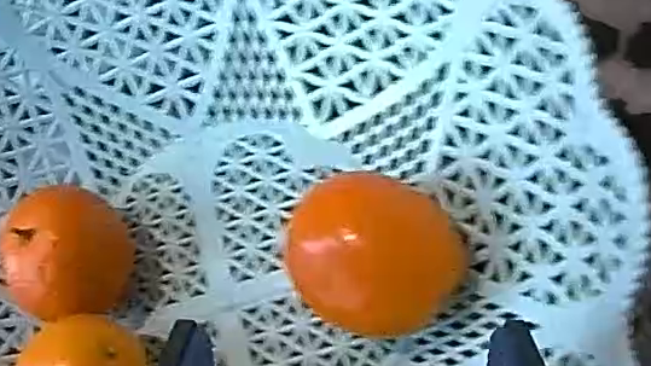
Question: Which object, the light blue lacy basket at pixel (186, 47) or the orange at pixel (375, 255), has more distance to the camera?
Answer: The light blue lacy basket

Question: What gripper opening do I need for the orange at pixel (375, 255), in cm?
Answer: 4.1 centimetres

Question: From the orange at pixel (375, 255), how far is the light blue lacy basket at pixel (186, 47), in cm?
Answer: 9.3 centimetres

